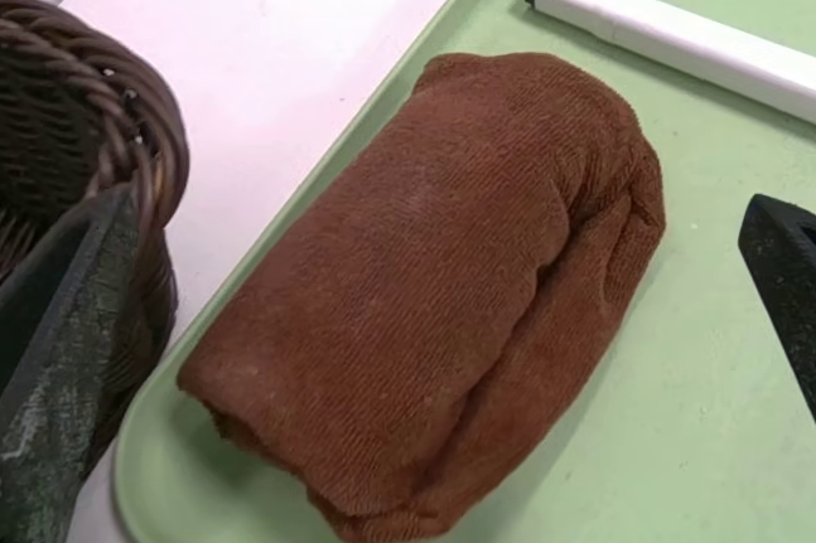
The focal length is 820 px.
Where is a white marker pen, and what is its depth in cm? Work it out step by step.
Location: (798, 83)
Edge pixels: (761, 103), (781, 46)
Size in pixels = √((781 − 761)² + (103 − 46)²) = 60 px
Physical size ≈ 1.7 cm
Depth = focal length × physical size ÷ size in pixels = 820 × 1.7 ÷ 60 = 23.2 cm
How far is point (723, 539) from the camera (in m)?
0.200
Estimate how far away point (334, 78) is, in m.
0.297
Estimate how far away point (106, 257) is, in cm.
10.5
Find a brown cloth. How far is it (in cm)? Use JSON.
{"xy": [395, 357], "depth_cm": 18.0}
